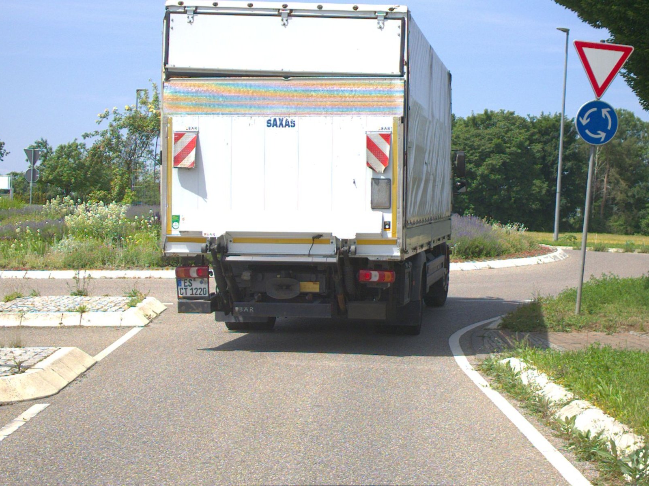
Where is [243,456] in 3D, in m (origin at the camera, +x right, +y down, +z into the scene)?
(-0.50, 1.30, 8.53)

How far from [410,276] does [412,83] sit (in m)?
2.28

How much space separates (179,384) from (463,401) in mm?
2544

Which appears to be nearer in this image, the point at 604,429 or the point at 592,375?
the point at 604,429

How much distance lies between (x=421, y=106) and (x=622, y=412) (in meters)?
5.14

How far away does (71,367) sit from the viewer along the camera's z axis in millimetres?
12176

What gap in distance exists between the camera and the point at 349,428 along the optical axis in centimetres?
962

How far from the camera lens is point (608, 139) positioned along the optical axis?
60.3 ft

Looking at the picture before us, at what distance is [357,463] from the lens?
27.3 feet

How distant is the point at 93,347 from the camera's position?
15.1m

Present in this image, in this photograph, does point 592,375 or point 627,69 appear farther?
point 627,69

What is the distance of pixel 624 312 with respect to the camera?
18870mm

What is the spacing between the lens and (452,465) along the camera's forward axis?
8305mm

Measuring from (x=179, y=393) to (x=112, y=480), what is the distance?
378cm

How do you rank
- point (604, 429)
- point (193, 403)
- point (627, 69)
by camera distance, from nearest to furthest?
point (604, 429), point (193, 403), point (627, 69)

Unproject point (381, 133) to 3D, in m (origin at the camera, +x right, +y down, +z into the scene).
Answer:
(0.57, -1.09, 13.88)

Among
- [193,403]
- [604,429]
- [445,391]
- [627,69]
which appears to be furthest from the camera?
[627,69]

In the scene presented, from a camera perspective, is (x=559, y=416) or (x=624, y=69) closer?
(x=559, y=416)

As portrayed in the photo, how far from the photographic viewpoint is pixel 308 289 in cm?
1425

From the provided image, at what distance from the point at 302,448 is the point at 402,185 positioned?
5192 mm

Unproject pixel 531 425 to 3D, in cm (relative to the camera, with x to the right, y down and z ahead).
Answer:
(147, 129, 985)

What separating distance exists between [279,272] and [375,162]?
2.33 metres

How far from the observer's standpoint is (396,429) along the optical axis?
9.59m
